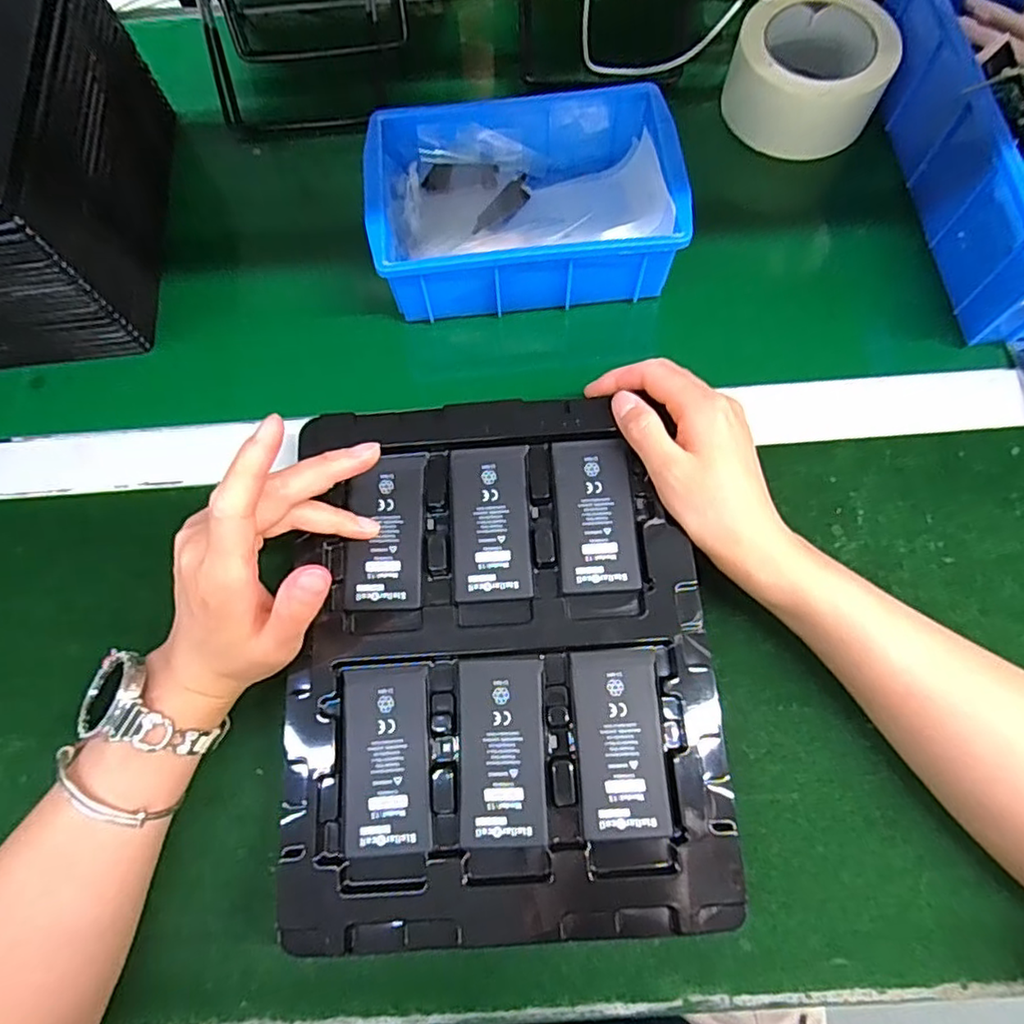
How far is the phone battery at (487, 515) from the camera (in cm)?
35.0
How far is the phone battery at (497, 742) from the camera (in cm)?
31.4
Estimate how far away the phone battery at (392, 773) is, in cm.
31.6
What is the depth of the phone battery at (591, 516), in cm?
35.0
